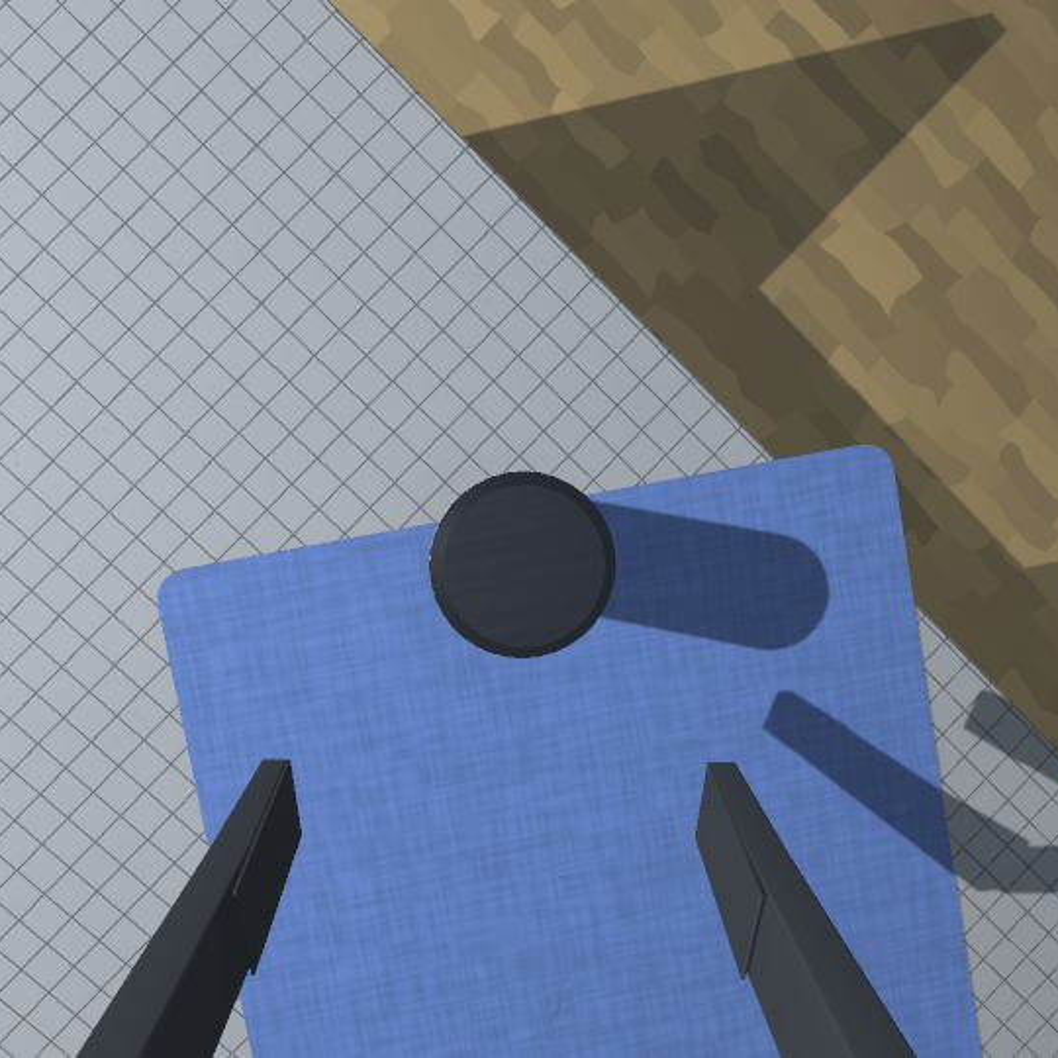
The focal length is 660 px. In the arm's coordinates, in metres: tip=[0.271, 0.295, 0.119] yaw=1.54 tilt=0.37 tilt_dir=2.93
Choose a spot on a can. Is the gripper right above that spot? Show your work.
Can: at (522, 565)
Where the gripper would land: (471, 625)
Offset right in the image ≈ 0.010 m
Offset up in the image ≈ 0.041 m
Image right, in the arm's axes = (cos(yaw), sin(yaw)) = (cos(1.54), sin(1.54)) = (0.031, 1.000)
Image up, in the arm's axes = (-sin(yaw), cos(yaw)) = (-1.000, 0.031)
Move = offset right × image right + offset up × image up = 0.010 × (0.031, 1.000) + 0.041 × (-1.000, 0.031) = (-0.041, 0.011) m
Goal = tip + move = (0.271, 0.295) + (-0.041, 0.011) = (0.230, 0.306) m
Distance to move = √((-0.041)² + 0.011²) = 0.042 m
Lined up (within 0.02 m)? 0.042 ≥ 0.02, so no
